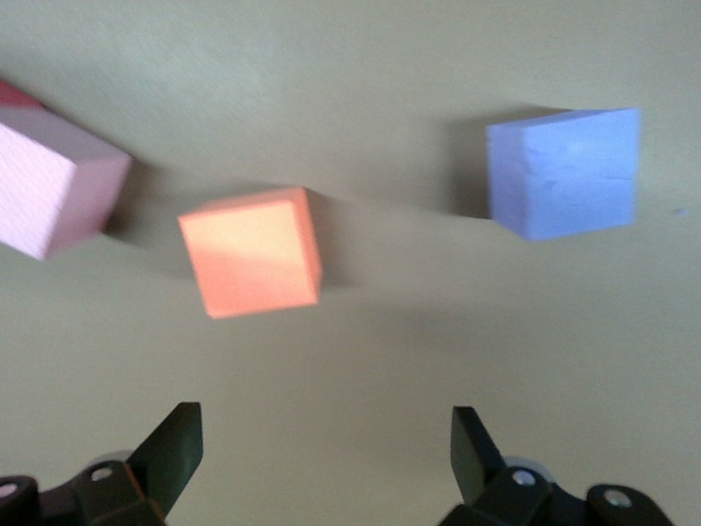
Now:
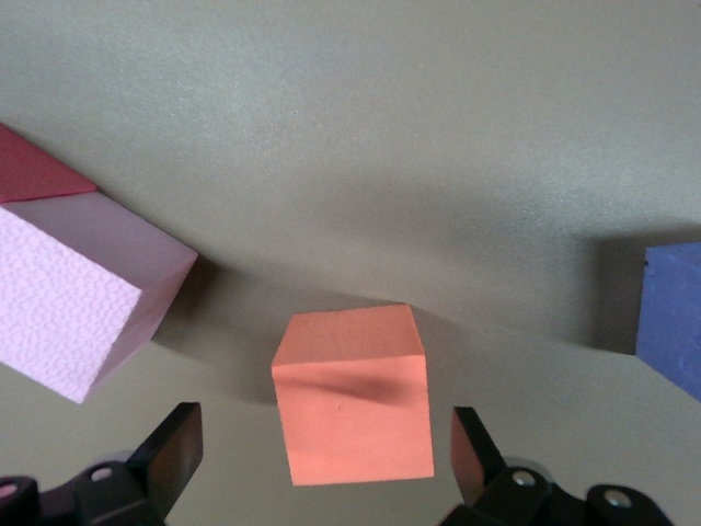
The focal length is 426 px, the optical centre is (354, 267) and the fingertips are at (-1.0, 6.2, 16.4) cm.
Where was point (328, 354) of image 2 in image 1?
[225, 209]
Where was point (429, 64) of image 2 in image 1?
out of view
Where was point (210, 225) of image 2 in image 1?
[139, 132]
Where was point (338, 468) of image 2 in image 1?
[241, 299]
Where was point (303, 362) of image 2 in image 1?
[206, 215]
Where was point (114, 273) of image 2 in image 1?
[52, 151]
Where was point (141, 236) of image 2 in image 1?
[80, 137]
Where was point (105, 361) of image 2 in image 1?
[56, 224]
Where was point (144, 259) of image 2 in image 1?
[80, 149]
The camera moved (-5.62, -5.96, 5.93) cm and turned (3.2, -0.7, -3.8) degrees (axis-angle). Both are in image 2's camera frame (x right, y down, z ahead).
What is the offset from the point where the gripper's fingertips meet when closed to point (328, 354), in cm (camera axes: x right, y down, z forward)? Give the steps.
Same point in image 1: (225, 209)
Lens distortion: small
Corrected for the turn = (225, 209) rotated by (-3.2, 0.7, 3.8) degrees = (235, 225)
Shift in y = 225 - 354 = -129 px
Pixels from centre = 225 - 267 = -42 px
Depth = (focal length · move down - pixels from centre · move ahead) / shift = (426 · (-5.96) - (-42) · 5.93) / (-129) = (-2538.96 - (-249.06)) / (-129) = -2289.9 / (-129) = 17.8 cm
Right of the camera = (x - centre x) · depth / focal length = (328 - 354) · 17.8 / 426 = -1.1 cm
Down from the camera = (y - centre y) · depth / focal length = (354 - 267) · 17.8 / 426 = 3.6 cm
From the fingertips = (right, down, depth) - fingertips = (-1.1, 3.6, 17.8) - (-1.0, 6.2, 16.4) = (-0.1, -2.6, 1.4) cm
Would the fingertips close on that exact spot? no
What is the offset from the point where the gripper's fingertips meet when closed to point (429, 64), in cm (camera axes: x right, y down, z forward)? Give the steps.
Same point in image 1: out of view, so can't triangulate
Depth ≈ 19.7 cm
Right of the camera = (x - centre x) · depth / focal length = (429 - 354) · 19.7 / 426 = 3.5 cm
Down from the camera = (y - centre y) · depth / focal length = (64 - 267) · 19.7 / 426 = -9.4 cm
From the fingertips = (right, down, depth) - fingertips = (3.5, -9.4, 19.7) - (-1.0, 6.2, 16.4) = (4.5, -15.6, 3.3) cm
Would the fingertips close on that exact spot? no
